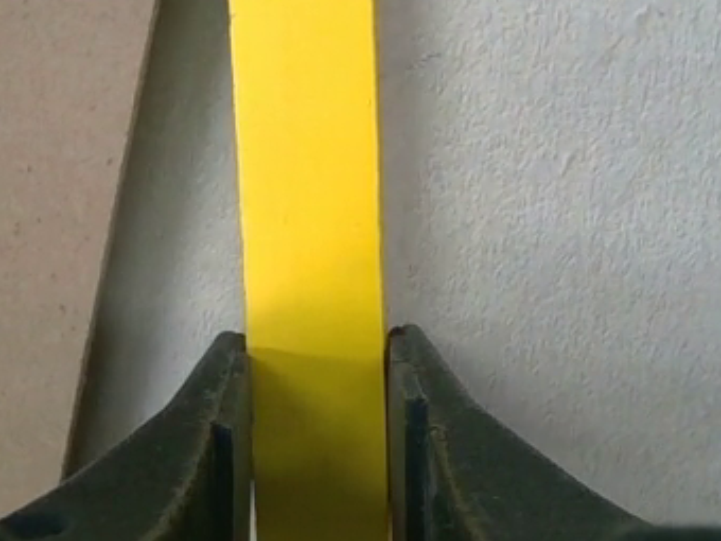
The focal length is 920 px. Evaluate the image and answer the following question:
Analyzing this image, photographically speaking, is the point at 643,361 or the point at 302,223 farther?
the point at 643,361

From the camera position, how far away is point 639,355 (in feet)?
0.49

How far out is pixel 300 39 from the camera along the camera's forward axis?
12.6 centimetres

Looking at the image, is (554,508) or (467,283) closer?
(554,508)

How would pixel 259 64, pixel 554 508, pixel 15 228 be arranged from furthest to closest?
pixel 15 228 → pixel 259 64 → pixel 554 508

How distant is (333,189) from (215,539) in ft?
0.18

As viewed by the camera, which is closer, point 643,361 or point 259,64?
point 259,64

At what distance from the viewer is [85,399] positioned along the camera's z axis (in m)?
0.16

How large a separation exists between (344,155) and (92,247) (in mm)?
47

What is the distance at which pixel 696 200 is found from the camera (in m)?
0.14

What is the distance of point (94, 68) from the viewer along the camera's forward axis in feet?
0.47

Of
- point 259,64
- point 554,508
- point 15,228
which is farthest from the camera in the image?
point 15,228

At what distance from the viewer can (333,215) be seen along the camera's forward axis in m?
0.13

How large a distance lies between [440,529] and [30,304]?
3.73 inches

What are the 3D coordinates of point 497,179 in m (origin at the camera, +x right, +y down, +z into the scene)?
(0.021, -0.014, 0.146)

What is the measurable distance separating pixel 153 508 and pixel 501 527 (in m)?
0.03

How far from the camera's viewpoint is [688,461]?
152mm

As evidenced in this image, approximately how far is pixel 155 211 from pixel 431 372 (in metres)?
0.06

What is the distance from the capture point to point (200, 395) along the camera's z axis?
11.1 centimetres

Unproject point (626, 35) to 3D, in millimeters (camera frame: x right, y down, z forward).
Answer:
(41, -36, 142)

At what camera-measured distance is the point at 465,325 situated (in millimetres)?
151

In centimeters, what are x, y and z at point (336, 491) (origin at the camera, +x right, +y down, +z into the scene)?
(-0.4, 3.2, 13.4)
